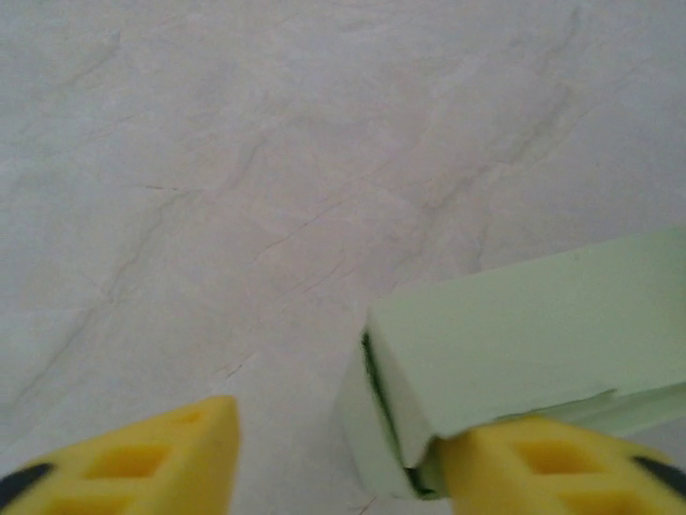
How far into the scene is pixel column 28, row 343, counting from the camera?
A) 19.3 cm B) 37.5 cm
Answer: A
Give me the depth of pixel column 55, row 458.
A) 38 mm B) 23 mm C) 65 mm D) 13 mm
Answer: C
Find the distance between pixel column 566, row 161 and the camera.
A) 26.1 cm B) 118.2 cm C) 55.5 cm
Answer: A
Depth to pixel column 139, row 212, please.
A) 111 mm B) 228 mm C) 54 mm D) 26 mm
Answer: B
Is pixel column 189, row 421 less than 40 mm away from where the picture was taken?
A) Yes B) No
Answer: B
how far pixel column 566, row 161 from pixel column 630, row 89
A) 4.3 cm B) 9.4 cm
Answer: B
